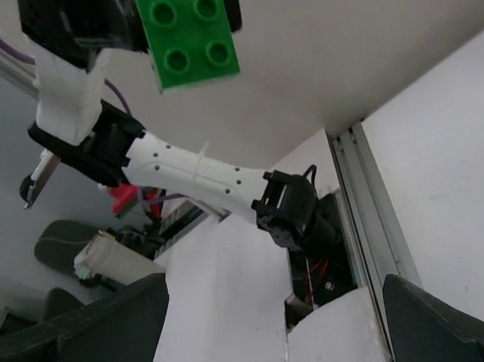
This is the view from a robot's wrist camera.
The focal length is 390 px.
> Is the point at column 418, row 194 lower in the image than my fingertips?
No.
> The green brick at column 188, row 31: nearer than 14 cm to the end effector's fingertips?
Yes.
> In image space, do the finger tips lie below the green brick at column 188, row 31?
Yes.
